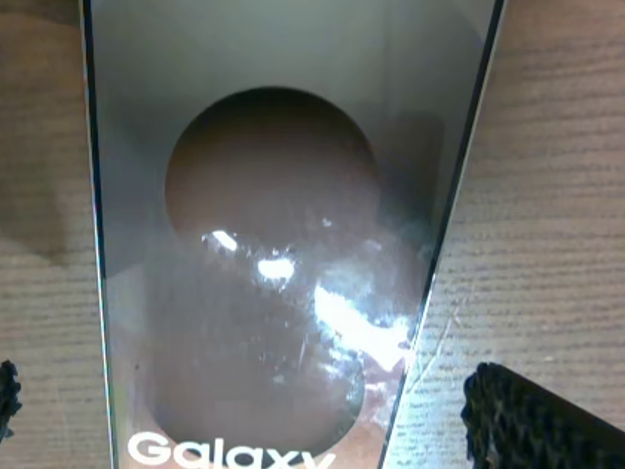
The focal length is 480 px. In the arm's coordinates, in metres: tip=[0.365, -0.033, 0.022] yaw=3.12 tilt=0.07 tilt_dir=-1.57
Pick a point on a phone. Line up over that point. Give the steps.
Phone: pixel (288, 64)
Where the gripper would land: (237, 325)
Offset right in the image ≈ 0.010 m
Offset up in the image ≈ 0.060 m
Image right, in the arm's axes = (cos(yaw), sin(yaw)) = (cos(3.12), sin(3.12)) = (-1.000, 0.022)
Image up, in the arm's axes = (-sin(yaw), cos(yaw)) = (-0.022, -1.000)
Move = offset right * image right + offset up * image up = 0.010 * (-1.000, 0.022) + 0.060 * (-0.022, -1.000) = (-0.011, -0.060) m
Target = tip + move = (0.365, -0.033) + (-0.011, -0.060) = (0.354, -0.093) m
Distance to move = sqrt((-0.011)^2 + (-0.060)^2) = 0.061 m
Lined up to begin with (within 0.02 m)? 0.061 >= 0.02, so no
